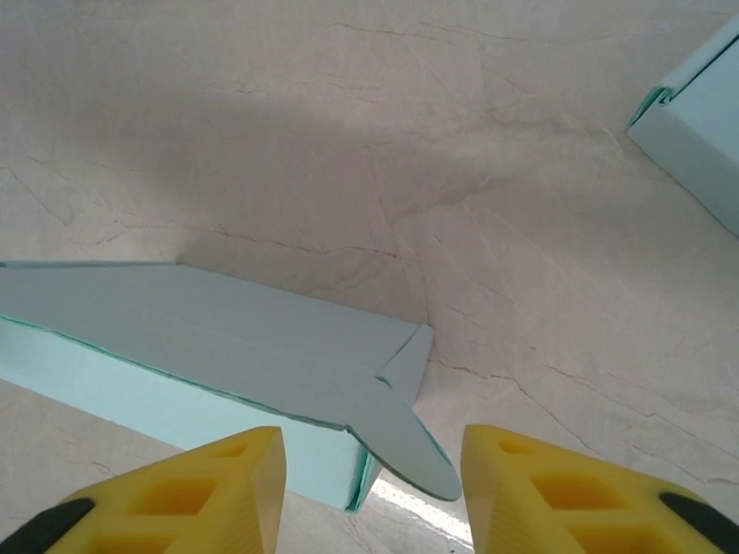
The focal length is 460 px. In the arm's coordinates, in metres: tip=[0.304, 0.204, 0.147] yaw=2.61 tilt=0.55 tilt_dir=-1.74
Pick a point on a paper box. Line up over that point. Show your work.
Paper box: at (684, 124)
Where the gripper would land: (428, 364)
Offset right in the image ≈ 0.100 m
Offset up in the image ≈ 0.095 m
Image right, in the arm's axes = (cos(yaw), sin(yaw)) = (cos(2.61), sin(2.61)) = (-0.862, 0.507)
Image up, in the arm's axes = (-sin(yaw), cos(yaw)) = (-0.507, -0.862)
Move = offset right × image right + offset up × image up = 0.100 × (-0.862, 0.507) + 0.095 × (-0.507, -0.862) = (-0.134, -0.031) m
Goal = tip + move = (0.304, 0.204) + (-0.134, -0.031) = (0.170, 0.173) m
Distance to move = √((-0.134)² + (-0.031)²) = 0.138 m
Lined up before moving (within 0.02 m)? 0.138 ≥ 0.02, so no
